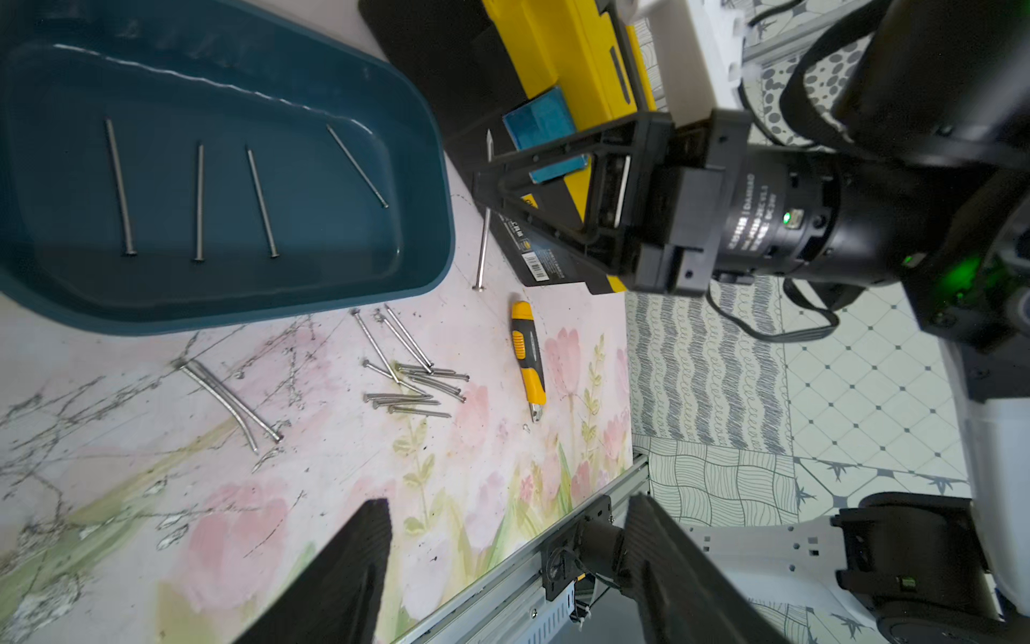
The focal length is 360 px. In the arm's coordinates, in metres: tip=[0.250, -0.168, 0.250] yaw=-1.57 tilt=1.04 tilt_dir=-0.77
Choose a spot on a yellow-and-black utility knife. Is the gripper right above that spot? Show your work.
Yellow-and-black utility knife: pixel (523, 329)
Going straight down, the gripper lands at: (243, 442)
Offset right in the image ≈ 0.279 m
Offset up in the image ≈ 0.102 m
Image right, in the arm's axes = (cos(yaw), sin(yaw)) = (cos(-1.57), sin(-1.57)) = (0.001, -1.000)
Image up, in the arm's axes = (-sin(yaw), cos(yaw)) = (1.000, 0.001)
Move = offset right × image right + offset up × image up = 0.279 × (0.001, -1.000) + 0.102 × (1.000, 0.001) = (0.102, -0.279) m
New position = tip + move = (0.250, -0.168) + (0.102, -0.279) = (0.352, -0.447) m
Distance to move = √(0.102² + (-0.279)²) = 0.297 m
Lined up (within 0.02 m)? 0.297 ≥ 0.02, so no
